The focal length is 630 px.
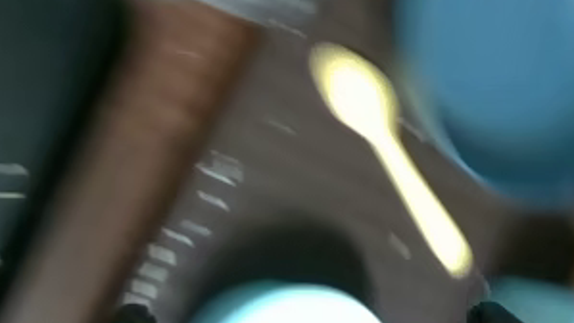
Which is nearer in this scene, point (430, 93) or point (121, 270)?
point (121, 270)

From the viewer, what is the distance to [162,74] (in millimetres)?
298

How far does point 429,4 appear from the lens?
1.169 feet

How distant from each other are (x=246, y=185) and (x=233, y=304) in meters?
0.06

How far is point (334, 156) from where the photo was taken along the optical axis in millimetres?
347

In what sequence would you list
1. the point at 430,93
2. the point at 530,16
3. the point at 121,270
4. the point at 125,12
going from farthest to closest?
the point at 530,16 > the point at 430,93 > the point at 121,270 > the point at 125,12

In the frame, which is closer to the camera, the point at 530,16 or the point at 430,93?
the point at 430,93

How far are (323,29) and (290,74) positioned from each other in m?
0.03

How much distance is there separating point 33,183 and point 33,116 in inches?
1.17

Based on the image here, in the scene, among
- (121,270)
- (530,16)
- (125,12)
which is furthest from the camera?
(530,16)

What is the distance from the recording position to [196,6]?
299 mm

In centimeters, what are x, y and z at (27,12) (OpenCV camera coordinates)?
(-11.1, -6.4, 26.4)

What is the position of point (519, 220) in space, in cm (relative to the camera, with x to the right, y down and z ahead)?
(15.8, 3.9, 42.3)

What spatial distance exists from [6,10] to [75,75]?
3.9cm

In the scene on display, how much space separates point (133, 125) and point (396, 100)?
15.1 centimetres

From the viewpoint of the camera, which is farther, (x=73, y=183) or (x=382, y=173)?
(x=382, y=173)

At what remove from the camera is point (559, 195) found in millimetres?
361

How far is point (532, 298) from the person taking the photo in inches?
15.05

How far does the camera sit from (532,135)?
1.299 ft

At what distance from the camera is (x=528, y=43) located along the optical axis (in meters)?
0.40

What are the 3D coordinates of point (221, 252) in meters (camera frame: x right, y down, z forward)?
(-0.033, 0.046, 0.324)

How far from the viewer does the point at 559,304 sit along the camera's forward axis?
0.36 m

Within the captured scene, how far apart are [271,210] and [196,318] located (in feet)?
0.22
